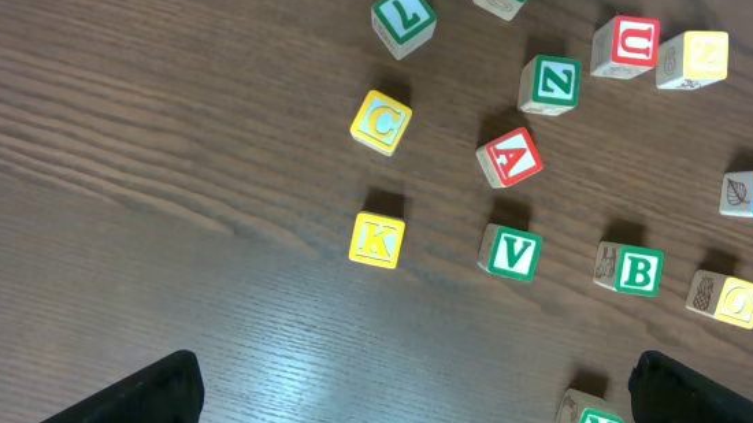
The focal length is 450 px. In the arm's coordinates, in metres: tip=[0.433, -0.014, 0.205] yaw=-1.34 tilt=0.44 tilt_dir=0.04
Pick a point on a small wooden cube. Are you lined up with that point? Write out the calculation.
Small wooden cube: at (693, 55)
Spot straight below the gripper: (384, 269)
Offset right in the picture ≈ 0.196 m
Offset up in the picture ≈ 0.139 m
Picture right, in the arm's axes = (cos(yaw), sin(yaw)) = (cos(-1.34), sin(-1.34)) = (0.229, -0.973)
Picture up, in the arm's axes = (-sin(yaw), cos(yaw)) = (0.973, 0.229)
Move = offset right · picture right + offset up · picture up = 0.196 · (0.229, -0.973) + 0.139 · (0.973, 0.229) = (0.180, -0.159) m
Target = tip + move = (0.433, -0.014) + (0.180, -0.159) = (0.613, -0.173) m
Distance to move = √(0.180² + (-0.159)²) = 0.240 m
Lined up (within 0.02 m)? 0.240 ≥ 0.02, so no
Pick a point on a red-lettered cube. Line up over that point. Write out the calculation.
Red-lettered cube: at (508, 158)
Spot straight below the gripper: (384, 269)
Offset right in the picture ≈ 0.076 m
Offset up in the picture ≈ 0.070 m
Picture right, in the arm's axes = (cos(yaw), sin(yaw)) = (cos(-1.34), sin(-1.34)) = (0.229, -0.973)
Picture up, in the arm's axes = (-sin(yaw), cos(yaw)) = (0.973, 0.229)
Move = offset right · picture right + offset up · picture up = 0.076 · (0.229, -0.973) + 0.070 · (0.973, 0.229) = (0.086, -0.058) m
Target = tip + move = (0.433, -0.014) + (0.086, -0.058) = (0.519, -0.072) m
Distance to move = √(0.086² + (-0.058)²) = 0.104 m
Lined up before the move (within 0.02 m)? 0.104 ≥ 0.02, so no
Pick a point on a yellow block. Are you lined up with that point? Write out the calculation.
Yellow block: at (377, 238)
Spot straight below the gripper: (384, 269)
Offset right in the picture ≈ -0.005 m
Offset up in the picture ≈ 0.019 m
Picture right, in the arm's axes = (cos(yaw), sin(yaw)) = (cos(-1.34), sin(-1.34)) = (0.229, -0.973)
Picture up, in the arm's axes = (-sin(yaw), cos(yaw)) = (0.973, 0.229)
Move = offset right · picture right + offset up · picture up = -0.005 · (0.229, -0.973) + 0.019 · (0.973, 0.229) = (0.017, 0.009) m
Target = tip + move = (0.433, -0.014) + (0.017, 0.009) = (0.450, -0.005) m
Distance to move = √(0.017² + 0.009²) = 0.019 m
Lined up (within 0.02 m)? 0.019 < 0.02, so yes
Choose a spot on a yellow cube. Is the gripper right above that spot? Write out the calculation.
Yellow cube: at (384, 117)
Spot straight below the gripper: (384, 269)
Offset right in the picture ≈ -0.002 m
Offset up in the picture ≈ 0.093 m
Picture right, in the arm's axes = (cos(yaw), sin(yaw)) = (cos(-1.34), sin(-1.34)) = (0.229, -0.973)
Picture up, in the arm's axes = (-sin(yaw), cos(yaw)) = (0.973, 0.229)
Move = offset right · picture right + offset up · picture up = -0.002 · (0.229, -0.973) + 0.093 · (0.973, 0.229) = (0.090, 0.023) m
Target = tip + move = (0.433, -0.014) + (0.090, 0.023) = (0.523, 0.009) m
Distance to move = √(0.090² + 0.023²) = 0.093 m
Lined up (within 0.02 m)? 0.093 ≥ 0.02, so no
